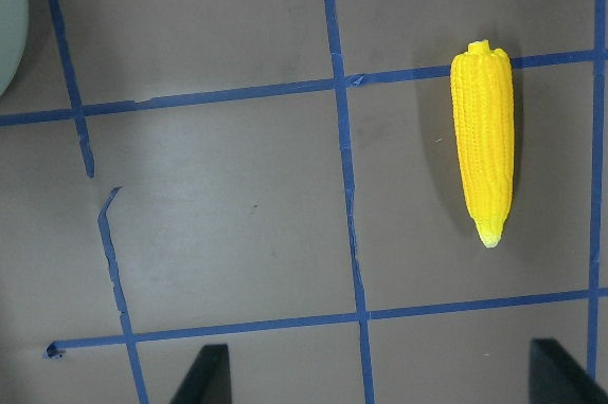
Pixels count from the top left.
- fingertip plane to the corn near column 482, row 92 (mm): 259
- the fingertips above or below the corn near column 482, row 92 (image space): below
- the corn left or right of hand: right
